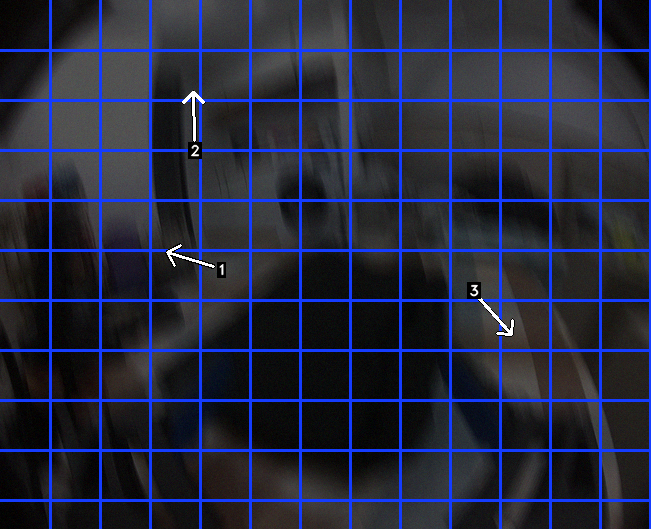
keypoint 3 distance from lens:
10 in
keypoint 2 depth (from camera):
84 in
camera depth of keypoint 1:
51 in
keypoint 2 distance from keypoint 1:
102 in
